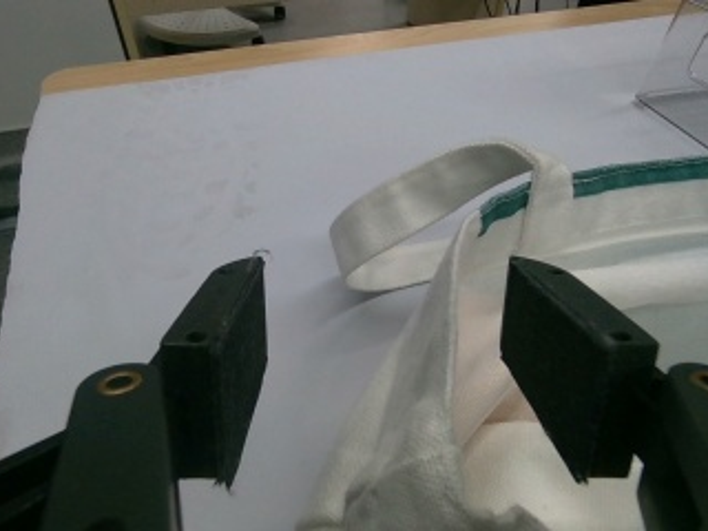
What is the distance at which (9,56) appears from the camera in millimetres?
1148

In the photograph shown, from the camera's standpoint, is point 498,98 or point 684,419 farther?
point 498,98

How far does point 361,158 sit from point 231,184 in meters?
0.086

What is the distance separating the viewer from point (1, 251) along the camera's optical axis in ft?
3.602

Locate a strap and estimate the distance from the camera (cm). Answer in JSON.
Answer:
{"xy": [421, 204], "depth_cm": 18.3}

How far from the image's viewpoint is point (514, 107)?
0.370 m

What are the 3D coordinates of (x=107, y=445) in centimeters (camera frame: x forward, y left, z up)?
(5.7, 3.0, -2.2)

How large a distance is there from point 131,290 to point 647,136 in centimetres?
35.4

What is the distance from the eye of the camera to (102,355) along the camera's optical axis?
0.205 meters

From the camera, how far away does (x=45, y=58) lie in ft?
3.860

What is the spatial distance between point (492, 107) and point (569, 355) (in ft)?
1.070

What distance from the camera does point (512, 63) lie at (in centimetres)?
42.7

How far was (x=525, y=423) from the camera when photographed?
0.484 feet

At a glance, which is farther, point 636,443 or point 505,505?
point 505,505

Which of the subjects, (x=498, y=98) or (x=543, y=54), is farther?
(x=543, y=54)

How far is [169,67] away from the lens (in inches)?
16.31

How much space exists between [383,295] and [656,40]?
43.3 centimetres

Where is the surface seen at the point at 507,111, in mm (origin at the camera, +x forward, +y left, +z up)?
(364, -115, 116)
